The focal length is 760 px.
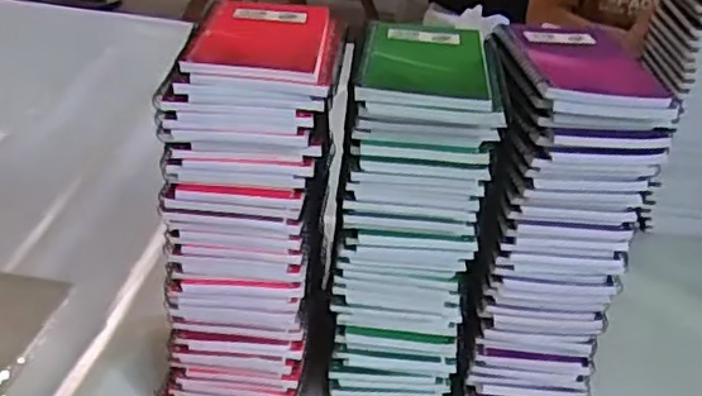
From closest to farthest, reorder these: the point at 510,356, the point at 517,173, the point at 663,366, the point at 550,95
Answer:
the point at 550,95 < the point at 517,173 < the point at 510,356 < the point at 663,366

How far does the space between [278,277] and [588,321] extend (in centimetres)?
22.9

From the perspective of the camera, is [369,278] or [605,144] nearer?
[605,144]

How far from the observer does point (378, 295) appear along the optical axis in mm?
536

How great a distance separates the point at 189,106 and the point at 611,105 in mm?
257

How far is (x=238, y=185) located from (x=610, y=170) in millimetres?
242

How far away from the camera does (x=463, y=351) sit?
564mm

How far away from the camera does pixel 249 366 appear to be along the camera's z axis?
21.75 inches

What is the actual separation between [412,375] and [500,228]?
0.137 metres

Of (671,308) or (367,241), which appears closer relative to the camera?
(367,241)

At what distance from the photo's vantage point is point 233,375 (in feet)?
1.825

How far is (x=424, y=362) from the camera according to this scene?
1.849 ft

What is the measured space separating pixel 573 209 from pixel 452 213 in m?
0.084

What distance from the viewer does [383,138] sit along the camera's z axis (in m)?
0.471

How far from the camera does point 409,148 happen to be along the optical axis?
0.480 meters

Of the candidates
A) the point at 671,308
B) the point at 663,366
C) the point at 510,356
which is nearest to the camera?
the point at 510,356

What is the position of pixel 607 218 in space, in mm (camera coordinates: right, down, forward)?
(175, 14, 508)

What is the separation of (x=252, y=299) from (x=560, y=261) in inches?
8.52

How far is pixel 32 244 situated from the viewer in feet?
2.498

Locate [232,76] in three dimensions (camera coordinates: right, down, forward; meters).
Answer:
(-0.070, -0.072, 0.455)

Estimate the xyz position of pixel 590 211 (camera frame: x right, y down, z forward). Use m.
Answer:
(0.162, 0.009, 0.505)

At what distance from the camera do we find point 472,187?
48.0 cm
